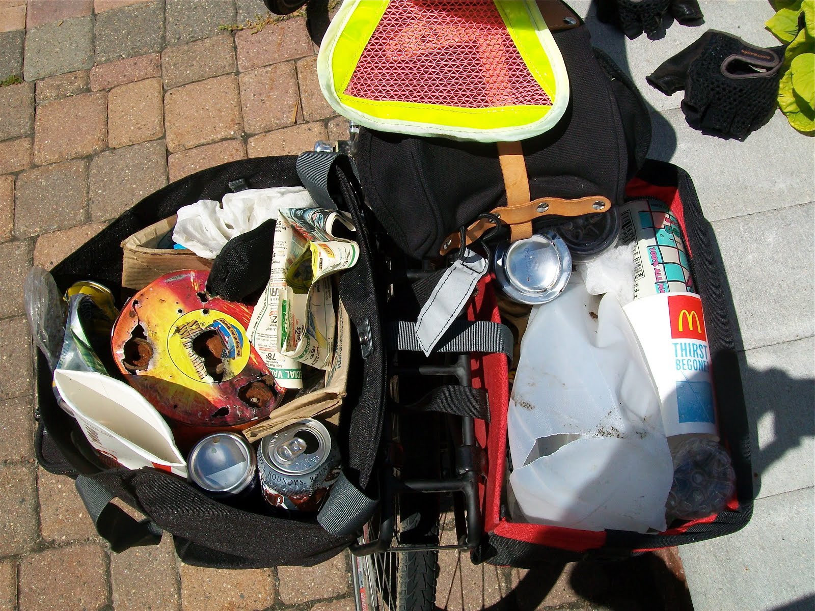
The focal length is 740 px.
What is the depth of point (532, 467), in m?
0.650
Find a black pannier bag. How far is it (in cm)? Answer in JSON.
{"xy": [176, 495], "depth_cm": 58.0}
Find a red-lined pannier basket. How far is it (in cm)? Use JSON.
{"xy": [725, 388], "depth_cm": 66.8}
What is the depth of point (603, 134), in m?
0.641
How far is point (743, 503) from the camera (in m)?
0.635
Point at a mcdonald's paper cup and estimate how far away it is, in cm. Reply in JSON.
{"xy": [676, 359], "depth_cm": 68.5}
